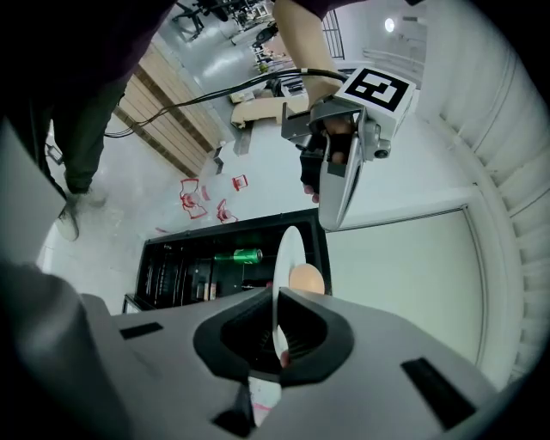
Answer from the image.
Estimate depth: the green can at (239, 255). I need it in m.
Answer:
Approximately 0.537 meters.
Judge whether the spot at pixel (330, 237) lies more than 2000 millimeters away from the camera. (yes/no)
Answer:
No.
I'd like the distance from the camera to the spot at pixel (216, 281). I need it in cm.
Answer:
Approximately 66.1 centimeters.
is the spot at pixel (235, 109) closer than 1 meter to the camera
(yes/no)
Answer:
No.
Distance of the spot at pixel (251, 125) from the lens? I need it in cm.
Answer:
Approximately 183.1 centimeters.
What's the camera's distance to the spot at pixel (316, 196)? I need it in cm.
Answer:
Approximately 19.3 centimeters.
